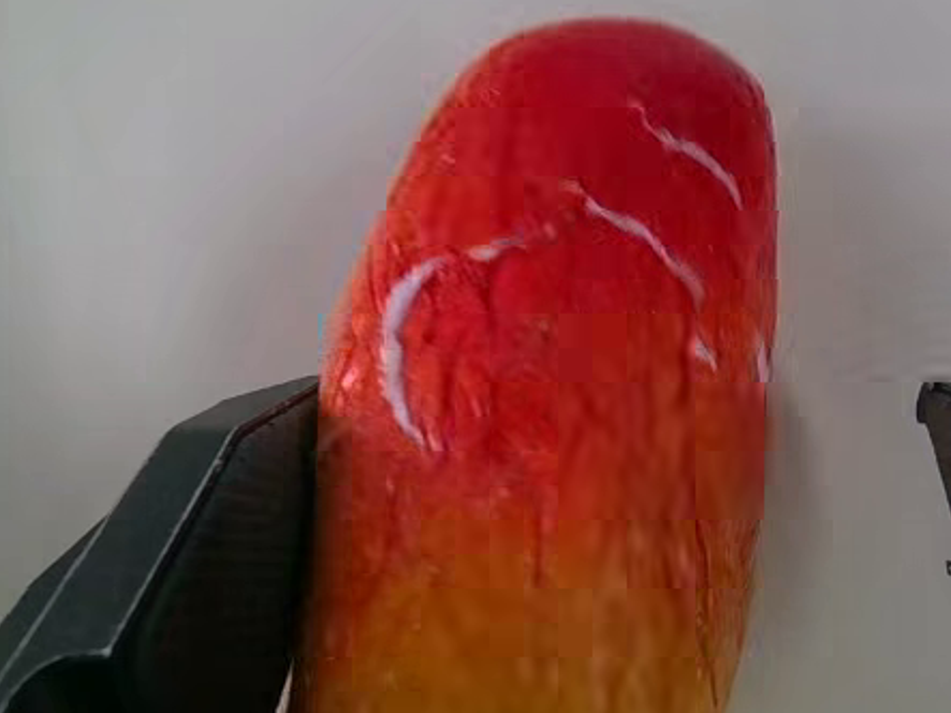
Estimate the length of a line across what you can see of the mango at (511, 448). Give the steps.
Real size: about 4.4 cm
Endpoints: (321, 424), (764, 481)
Apparent size = sqrt((764 - 321)^2 + (481 - 424)^2) = 447 px
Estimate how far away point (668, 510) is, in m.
0.074
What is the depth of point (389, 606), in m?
0.071
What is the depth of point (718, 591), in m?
0.079
